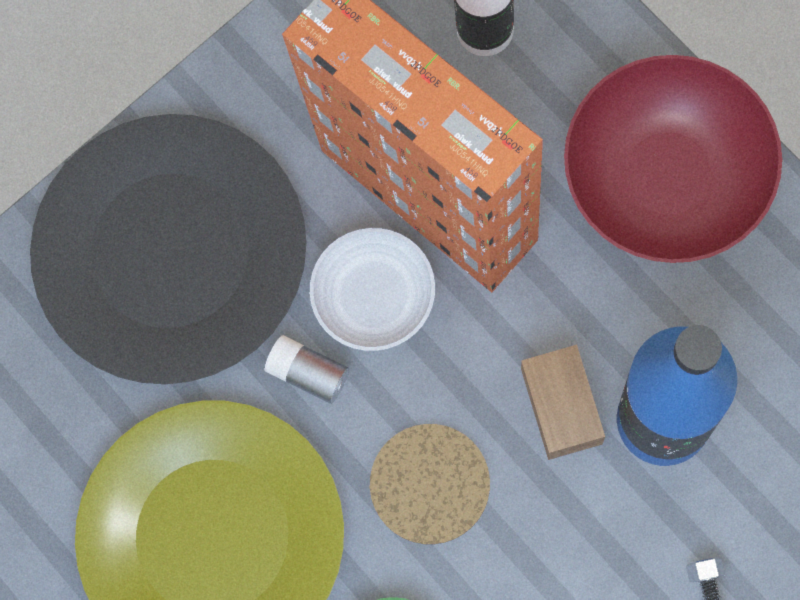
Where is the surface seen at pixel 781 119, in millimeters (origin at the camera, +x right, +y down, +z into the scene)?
(514, -243, 2558)

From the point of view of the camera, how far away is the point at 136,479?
1.539 m

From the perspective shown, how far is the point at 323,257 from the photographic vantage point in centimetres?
155.4

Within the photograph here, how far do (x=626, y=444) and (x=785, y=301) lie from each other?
177mm

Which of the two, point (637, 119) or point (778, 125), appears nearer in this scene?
point (637, 119)

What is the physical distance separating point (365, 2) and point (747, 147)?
0.396m

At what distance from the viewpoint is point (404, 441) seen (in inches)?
60.55

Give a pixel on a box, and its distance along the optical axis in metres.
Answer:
[419,135], 1.303 metres

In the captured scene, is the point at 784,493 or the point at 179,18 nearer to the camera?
the point at 784,493

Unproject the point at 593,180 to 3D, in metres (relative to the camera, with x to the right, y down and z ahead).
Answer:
(0.159, -0.098, 1.564)

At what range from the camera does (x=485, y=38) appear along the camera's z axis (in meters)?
1.567

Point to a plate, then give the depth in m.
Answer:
[168, 249], 1.585 m

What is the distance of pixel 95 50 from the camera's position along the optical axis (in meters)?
2.638

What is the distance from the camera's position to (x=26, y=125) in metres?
2.620

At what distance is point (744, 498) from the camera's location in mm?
1516

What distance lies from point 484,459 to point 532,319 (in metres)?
0.123

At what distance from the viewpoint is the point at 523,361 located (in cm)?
150.7

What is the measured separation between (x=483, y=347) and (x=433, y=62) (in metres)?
0.319
